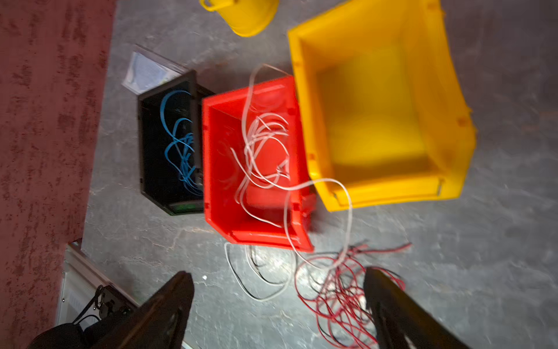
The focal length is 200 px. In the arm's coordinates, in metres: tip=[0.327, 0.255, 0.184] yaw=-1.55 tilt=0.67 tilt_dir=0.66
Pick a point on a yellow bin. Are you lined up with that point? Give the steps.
Yellow bin: pixel (388, 127)
Where the gripper would land if lowered straight down: (334, 221)
Gap right in the image: about 0.063 m
Gap up in the image: about 0.105 m
Image right, in the arm's axes = (cos(yaw), sin(yaw)) = (cos(-1.55), sin(-1.55)) = (0.021, -1.000)
Image up, in the arm's axes = (-sin(yaw), cos(yaw)) = (1.000, 0.021)
Move = gap right * image right + gap up * image up = 0.063 * (0.021, -1.000) + 0.105 * (1.000, 0.021) = (0.106, -0.061) m
Goal = tip + move = (0.327, 0.255) + (0.106, -0.061) = (0.433, 0.194) m
Distance to move = sqrt(0.106^2 + (-0.061)^2) = 0.122 m
Lined up (within 0.02 m)? 0.122 >= 0.02, so no
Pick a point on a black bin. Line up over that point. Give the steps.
Black bin: pixel (163, 189)
Where the gripper would land if lowered straight down: (334, 221)
Gap right in the image: about -0.257 m
Gap up in the image: about 0.034 m
Image right, in the arm's axes = (cos(yaw), sin(yaw)) = (cos(-1.55), sin(-1.55)) = (0.021, -1.000)
Image up, in the arm's axes = (-sin(yaw), cos(yaw)) = (1.000, 0.021)
Move = gap right * image right + gap up * image up = -0.257 * (0.021, -1.000) + 0.034 * (1.000, 0.021) = (0.029, 0.258) m
Goal = tip + move = (0.327, 0.255) + (0.029, 0.258) = (0.356, 0.513) m
Distance to move = sqrt(0.029^2 + 0.258^2) = 0.260 m
Lined up to begin with (within 0.02 m)? 0.260 >= 0.02, so no
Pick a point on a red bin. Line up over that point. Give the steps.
Red bin: pixel (274, 97)
Where the gripper would land if lowered straight down: (334, 221)
Gap right in the image: about -0.055 m
Gap up in the image: about 0.136 m
Image right, in the arm's axes = (cos(yaw), sin(yaw)) = (cos(-1.55), sin(-1.55)) = (0.021, -1.000)
Image up, in the arm's axes = (-sin(yaw), cos(yaw)) = (1.000, 0.021)
Move = gap right * image right + gap up * image up = -0.055 * (0.021, -1.000) + 0.136 * (1.000, 0.021) = (0.135, 0.058) m
Goal = tip + move = (0.327, 0.255) + (0.135, 0.058) = (0.462, 0.313) m
Distance to move = sqrt(0.135^2 + 0.058^2) = 0.147 m
Lined up to begin with (within 0.02 m)? 0.147 >= 0.02, so no
